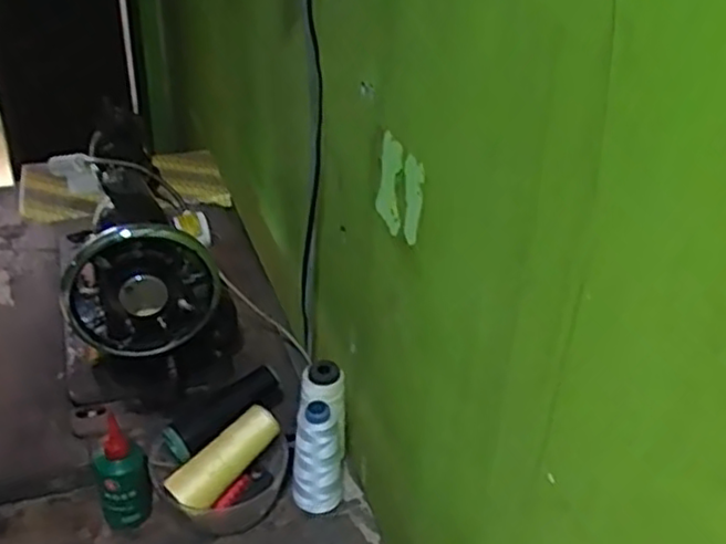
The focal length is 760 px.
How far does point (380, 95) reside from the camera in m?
0.661

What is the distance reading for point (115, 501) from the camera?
65.8 cm

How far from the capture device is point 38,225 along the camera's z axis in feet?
3.436

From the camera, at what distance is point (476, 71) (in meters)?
0.479

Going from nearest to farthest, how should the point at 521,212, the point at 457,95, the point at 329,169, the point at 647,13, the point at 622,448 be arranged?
the point at 647,13 → the point at 622,448 → the point at 521,212 → the point at 457,95 → the point at 329,169

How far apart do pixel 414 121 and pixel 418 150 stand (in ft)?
0.096

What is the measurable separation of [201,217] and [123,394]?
0.660 ft

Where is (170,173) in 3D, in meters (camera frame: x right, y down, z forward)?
(-0.318, -0.164, 1.263)

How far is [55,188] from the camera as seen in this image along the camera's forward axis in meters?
1.105

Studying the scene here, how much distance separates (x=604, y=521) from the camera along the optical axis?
42.7 centimetres

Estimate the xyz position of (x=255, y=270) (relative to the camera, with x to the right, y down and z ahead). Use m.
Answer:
(-0.160, -0.002, 1.129)

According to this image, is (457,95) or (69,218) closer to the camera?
(457,95)

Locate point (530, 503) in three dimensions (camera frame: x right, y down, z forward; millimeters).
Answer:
(113, 156, 512)

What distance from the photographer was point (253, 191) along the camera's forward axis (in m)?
1.263

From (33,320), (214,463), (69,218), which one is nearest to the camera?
(214,463)

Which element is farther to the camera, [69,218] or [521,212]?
[69,218]

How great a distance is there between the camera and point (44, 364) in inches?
32.11

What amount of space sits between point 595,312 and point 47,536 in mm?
518

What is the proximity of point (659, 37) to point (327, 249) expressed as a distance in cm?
57.0

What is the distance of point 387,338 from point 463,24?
36.9 centimetres

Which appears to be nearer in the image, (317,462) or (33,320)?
(317,462)

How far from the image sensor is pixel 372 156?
0.692 meters

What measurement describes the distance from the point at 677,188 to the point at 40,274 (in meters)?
0.844
